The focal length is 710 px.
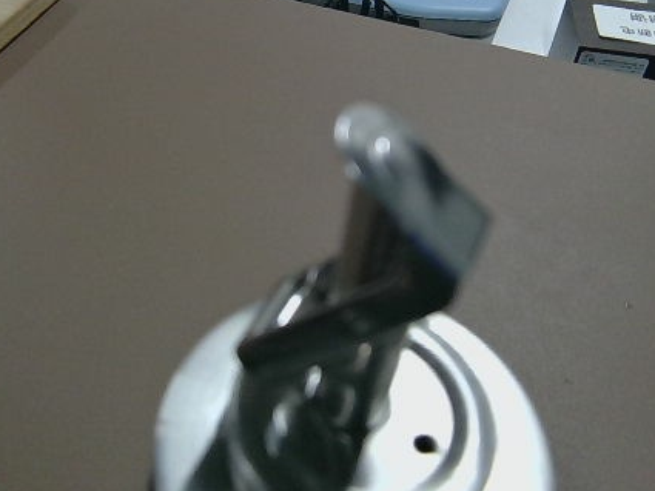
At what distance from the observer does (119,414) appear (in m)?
0.27

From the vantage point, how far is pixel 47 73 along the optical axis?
0.41 meters

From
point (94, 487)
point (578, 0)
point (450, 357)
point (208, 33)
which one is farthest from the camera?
point (578, 0)

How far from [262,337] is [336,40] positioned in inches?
12.07

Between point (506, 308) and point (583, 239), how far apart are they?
0.202 feet

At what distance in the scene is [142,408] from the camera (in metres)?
0.27

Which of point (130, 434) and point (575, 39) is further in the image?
point (575, 39)

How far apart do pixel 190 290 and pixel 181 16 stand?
0.23 metres

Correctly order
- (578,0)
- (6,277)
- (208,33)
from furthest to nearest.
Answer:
(578,0)
(208,33)
(6,277)

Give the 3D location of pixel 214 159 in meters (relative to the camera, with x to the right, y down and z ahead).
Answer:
(-0.059, -0.045, 0.367)

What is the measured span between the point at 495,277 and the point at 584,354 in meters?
0.05

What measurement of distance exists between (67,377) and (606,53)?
44.1cm

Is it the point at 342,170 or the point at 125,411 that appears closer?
the point at 125,411

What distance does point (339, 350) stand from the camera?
0.17 m

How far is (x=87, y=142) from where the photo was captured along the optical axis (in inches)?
14.56

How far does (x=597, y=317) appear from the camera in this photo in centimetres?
31.5

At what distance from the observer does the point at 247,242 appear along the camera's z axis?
33.1 cm

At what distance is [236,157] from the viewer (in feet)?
1.21

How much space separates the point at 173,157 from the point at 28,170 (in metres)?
0.07

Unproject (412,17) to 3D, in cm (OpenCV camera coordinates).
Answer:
(7.4, -20.0, 61.6)

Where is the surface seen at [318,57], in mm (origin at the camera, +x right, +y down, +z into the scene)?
(-6, -116, 434)

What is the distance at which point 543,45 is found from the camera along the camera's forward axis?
64.1 centimetres

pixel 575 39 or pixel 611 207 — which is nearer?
pixel 611 207
